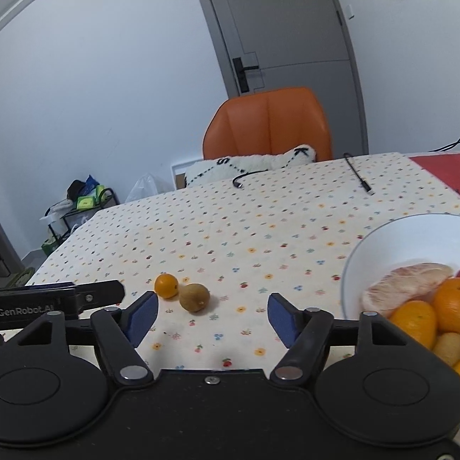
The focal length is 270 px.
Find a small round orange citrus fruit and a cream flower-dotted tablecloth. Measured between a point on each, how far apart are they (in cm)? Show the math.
Small round orange citrus fruit: pixel (166, 286), depth ≈ 25.4 cm
Cream flower-dotted tablecloth: pixel (275, 226), depth ≈ 32.6 cm
Gap across the image ≈ 13.8 cm
Depth gap = 32.6 − 25.4 = 7.2 cm
Distance = √(gap across the image² + depth gap²) = √(13.8² + 7.2²) = 15.6 cm
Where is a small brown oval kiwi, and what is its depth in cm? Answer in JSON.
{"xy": [194, 297], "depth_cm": 22.7}
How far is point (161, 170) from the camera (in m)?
1.800
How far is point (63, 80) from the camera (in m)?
1.484
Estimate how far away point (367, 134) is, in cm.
145.8
